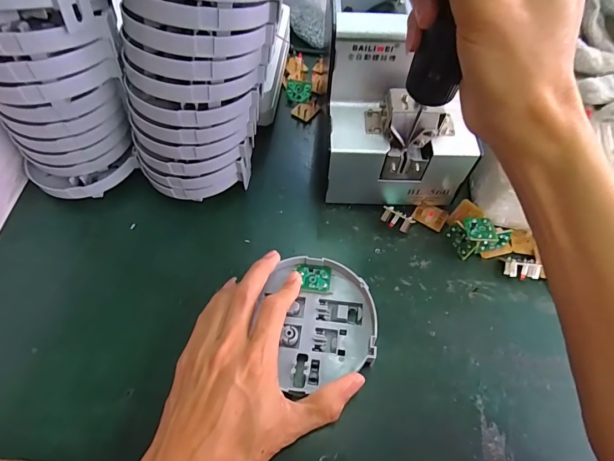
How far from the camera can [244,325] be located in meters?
0.267

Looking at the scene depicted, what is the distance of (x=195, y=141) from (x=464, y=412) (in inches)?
11.50

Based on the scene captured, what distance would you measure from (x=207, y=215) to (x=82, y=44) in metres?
0.166

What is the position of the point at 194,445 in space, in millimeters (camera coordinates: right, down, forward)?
(-68, 130, 228)

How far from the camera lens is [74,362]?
0.295m

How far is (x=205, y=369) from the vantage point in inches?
9.83

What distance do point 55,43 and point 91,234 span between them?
0.166 meters

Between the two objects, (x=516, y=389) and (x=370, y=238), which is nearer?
(x=516, y=389)

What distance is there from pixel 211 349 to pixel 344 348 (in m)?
0.098

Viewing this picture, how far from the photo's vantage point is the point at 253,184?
38.6 cm

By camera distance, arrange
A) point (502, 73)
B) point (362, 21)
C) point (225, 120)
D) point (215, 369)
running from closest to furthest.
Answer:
point (502, 73) < point (215, 369) < point (362, 21) < point (225, 120)

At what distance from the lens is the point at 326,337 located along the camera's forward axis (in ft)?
0.959

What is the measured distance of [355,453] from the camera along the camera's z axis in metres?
0.265

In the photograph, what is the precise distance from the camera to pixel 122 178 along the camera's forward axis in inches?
14.36

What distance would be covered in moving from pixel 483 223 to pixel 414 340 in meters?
0.122

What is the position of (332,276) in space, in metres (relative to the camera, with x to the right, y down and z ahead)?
(0.021, 0.039, 0.315)

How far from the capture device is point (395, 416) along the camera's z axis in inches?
11.04

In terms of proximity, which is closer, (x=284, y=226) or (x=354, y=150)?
(x=354, y=150)

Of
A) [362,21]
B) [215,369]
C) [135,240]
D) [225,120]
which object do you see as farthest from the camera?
[135,240]

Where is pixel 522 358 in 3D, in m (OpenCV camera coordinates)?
(0.172, 0.102, 0.300)

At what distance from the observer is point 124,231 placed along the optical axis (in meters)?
0.352

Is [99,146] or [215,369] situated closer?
[215,369]

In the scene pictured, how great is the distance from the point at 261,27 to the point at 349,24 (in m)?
0.064
